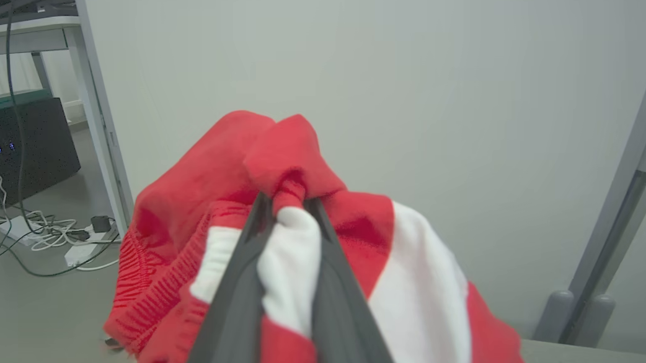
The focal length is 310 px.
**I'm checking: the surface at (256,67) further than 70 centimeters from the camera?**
no

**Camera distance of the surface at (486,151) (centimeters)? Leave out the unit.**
52.9

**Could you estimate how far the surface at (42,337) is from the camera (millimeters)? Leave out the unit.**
716

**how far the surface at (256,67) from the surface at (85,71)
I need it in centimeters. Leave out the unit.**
55.2

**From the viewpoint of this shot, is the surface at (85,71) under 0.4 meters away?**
no

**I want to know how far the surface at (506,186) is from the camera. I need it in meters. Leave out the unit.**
0.547

